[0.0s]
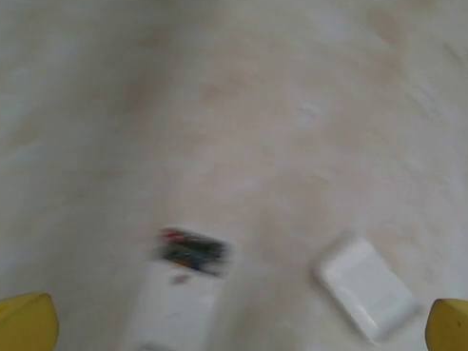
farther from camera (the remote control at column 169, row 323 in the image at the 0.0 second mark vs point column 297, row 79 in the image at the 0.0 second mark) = point column 297, row 79 in the image at the 0.0 second mark
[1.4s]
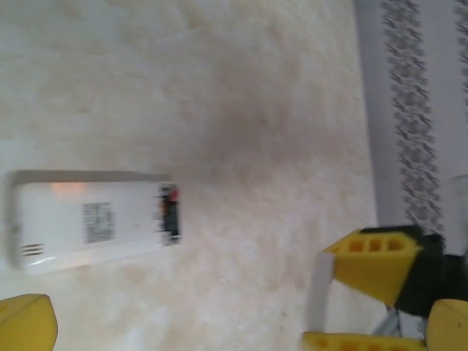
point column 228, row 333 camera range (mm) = 359
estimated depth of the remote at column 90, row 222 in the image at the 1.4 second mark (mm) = 239
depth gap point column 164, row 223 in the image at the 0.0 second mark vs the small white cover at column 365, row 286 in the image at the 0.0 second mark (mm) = 44
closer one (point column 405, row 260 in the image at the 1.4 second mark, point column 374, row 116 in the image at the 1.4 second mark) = point column 405, row 260 in the image at the 1.4 second mark
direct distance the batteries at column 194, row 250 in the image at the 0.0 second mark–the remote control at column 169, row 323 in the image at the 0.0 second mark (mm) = 45
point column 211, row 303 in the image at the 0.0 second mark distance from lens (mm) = 219
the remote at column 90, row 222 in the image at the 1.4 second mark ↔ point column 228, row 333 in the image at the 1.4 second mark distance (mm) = 192
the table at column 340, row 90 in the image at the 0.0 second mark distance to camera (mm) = 263
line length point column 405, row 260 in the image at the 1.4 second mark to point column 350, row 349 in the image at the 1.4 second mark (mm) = 67
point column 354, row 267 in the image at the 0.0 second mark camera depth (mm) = 221
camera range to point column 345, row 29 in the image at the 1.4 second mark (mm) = 709
